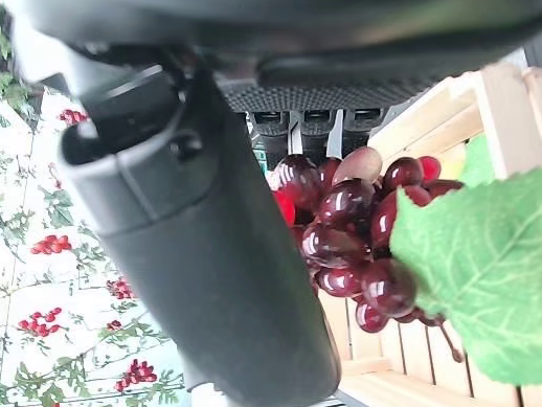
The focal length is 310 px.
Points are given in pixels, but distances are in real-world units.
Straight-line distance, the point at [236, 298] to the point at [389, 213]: 3.7 in.
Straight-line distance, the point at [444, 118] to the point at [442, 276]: 12.0 in.
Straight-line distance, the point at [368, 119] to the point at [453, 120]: 11.6 in.
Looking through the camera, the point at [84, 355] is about 36.0 in away.
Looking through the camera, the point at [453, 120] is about 14.3 in away.
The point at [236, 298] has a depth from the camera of 2.5 in.
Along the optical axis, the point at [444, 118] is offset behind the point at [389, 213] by 8.9 in.
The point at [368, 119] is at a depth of 5.2 in.
